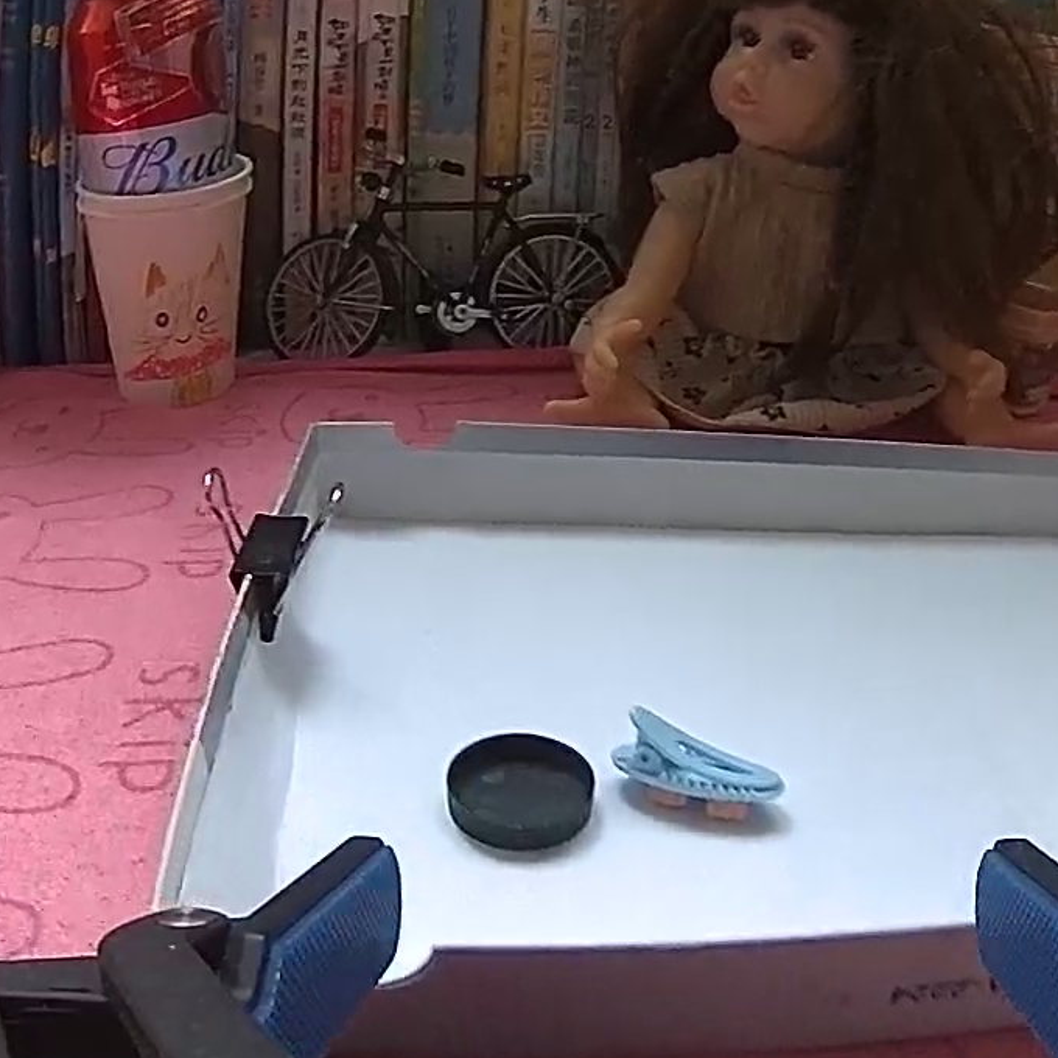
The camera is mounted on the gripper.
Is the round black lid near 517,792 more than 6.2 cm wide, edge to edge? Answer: no
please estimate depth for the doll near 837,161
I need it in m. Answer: Estimated at 0.454 m.
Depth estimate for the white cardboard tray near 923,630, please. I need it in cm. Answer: Looks like 35.7 cm.
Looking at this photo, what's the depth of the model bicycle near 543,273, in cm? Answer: 54.3 cm from the camera.
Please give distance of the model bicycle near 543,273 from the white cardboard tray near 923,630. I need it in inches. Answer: ~11.3 in
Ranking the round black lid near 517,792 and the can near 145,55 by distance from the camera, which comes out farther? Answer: The can is more distant.
